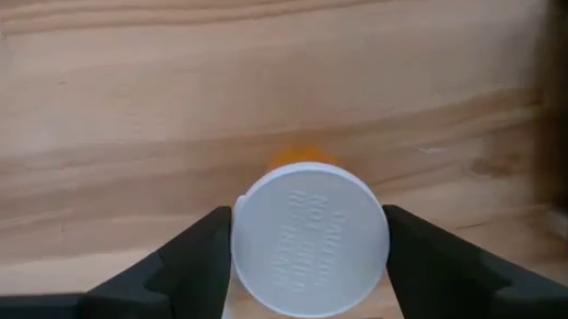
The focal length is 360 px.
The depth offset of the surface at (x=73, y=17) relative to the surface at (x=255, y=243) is 2.2 inches.
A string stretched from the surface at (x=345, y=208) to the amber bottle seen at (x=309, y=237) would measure 0.5 inches.
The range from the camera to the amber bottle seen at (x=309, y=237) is 3.7 inches.
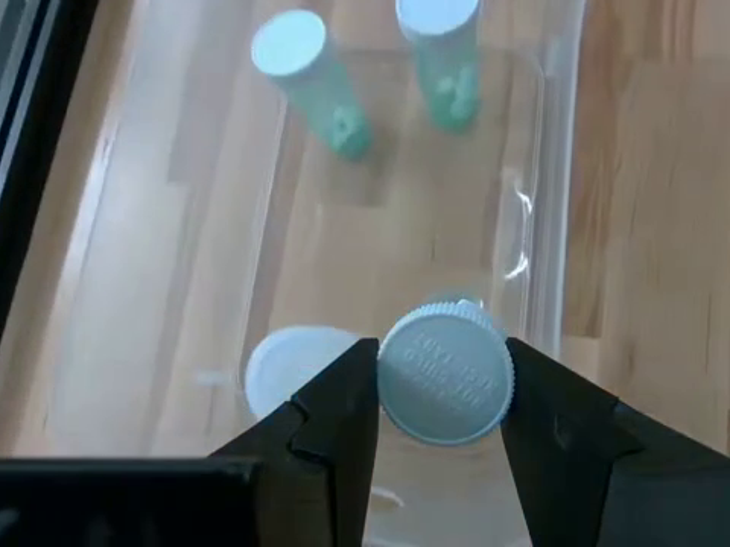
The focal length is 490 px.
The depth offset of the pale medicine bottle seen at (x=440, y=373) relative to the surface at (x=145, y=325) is -5.7 inches.
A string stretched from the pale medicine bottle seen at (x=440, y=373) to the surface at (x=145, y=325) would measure 7.3 inches.
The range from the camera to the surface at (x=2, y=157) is 10.1 inches.
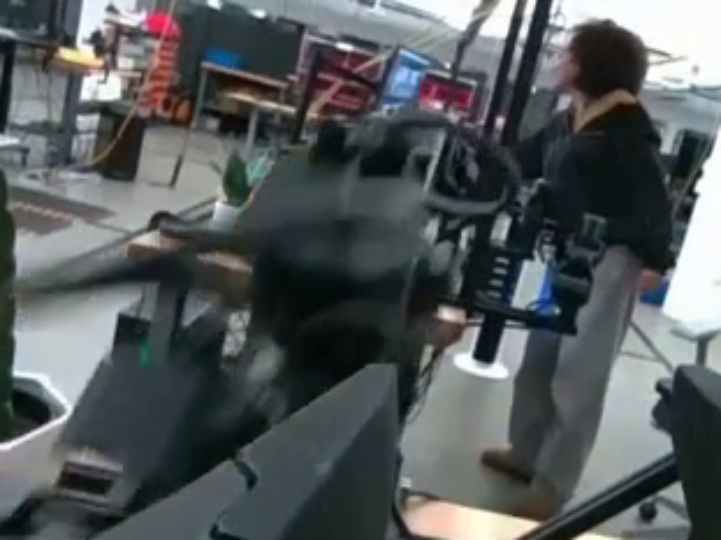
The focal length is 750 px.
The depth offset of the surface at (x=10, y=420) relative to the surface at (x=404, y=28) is -176.9 inches.
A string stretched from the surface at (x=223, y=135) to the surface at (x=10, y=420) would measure 196.4 inches.
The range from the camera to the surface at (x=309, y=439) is 3.2 inches.
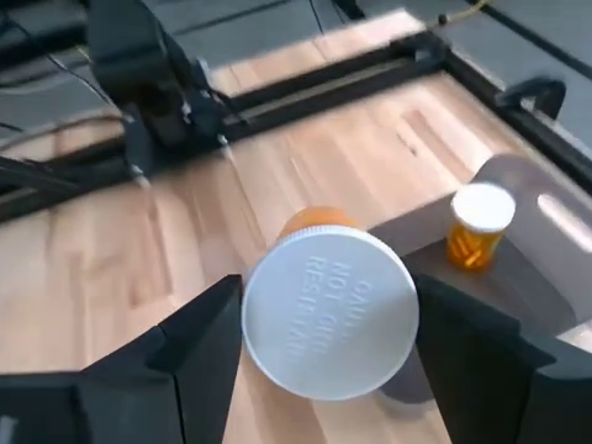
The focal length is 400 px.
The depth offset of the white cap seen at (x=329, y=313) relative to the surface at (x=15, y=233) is -14.5 inches.
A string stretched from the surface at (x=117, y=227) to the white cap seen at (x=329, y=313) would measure 16.1 inches.
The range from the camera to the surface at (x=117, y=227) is 17.7 inches.
